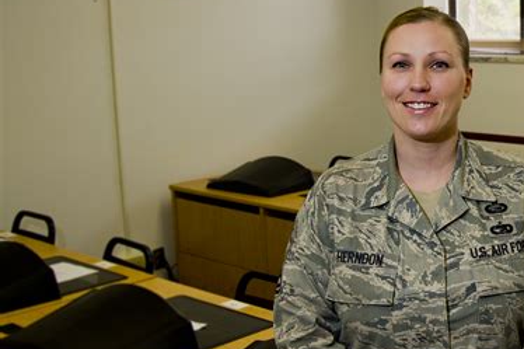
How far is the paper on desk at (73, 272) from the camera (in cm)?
351.4
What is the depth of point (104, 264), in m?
3.613
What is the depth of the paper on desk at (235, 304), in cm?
301.7
